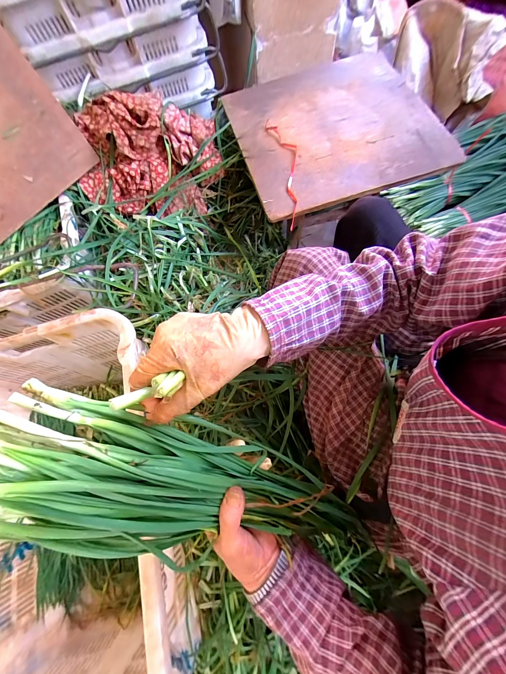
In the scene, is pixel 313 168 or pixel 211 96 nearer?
pixel 313 168

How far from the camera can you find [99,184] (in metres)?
0.61

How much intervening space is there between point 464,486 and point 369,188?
0.52 metres

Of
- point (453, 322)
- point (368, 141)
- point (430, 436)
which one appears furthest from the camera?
point (368, 141)

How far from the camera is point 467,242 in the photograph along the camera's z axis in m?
0.24

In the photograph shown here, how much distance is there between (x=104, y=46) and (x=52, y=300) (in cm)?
58.6

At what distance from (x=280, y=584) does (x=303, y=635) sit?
0.04 metres

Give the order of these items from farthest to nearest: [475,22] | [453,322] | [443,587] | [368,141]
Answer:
[475,22] > [368,141] > [453,322] > [443,587]

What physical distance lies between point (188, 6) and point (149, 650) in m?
1.16

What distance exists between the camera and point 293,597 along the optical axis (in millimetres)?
247

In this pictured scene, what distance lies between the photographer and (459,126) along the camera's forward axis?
874 mm

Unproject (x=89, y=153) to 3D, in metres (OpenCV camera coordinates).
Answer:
(-0.384, -0.433, 0.585)

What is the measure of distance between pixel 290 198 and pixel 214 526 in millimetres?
552

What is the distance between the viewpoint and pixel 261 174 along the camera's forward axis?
21.00 inches

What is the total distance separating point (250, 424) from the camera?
18.42 inches

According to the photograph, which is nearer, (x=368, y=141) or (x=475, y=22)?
(x=368, y=141)

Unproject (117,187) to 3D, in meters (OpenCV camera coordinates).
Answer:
(-0.331, -0.367, 0.611)

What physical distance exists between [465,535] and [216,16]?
3.580 feet

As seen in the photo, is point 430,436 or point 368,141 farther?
point 368,141

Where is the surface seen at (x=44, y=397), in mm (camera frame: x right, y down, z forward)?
(-168, 49, 201)

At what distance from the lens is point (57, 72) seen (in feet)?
1.92

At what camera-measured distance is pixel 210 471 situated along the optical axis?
240 mm

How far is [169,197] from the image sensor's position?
2.042 feet
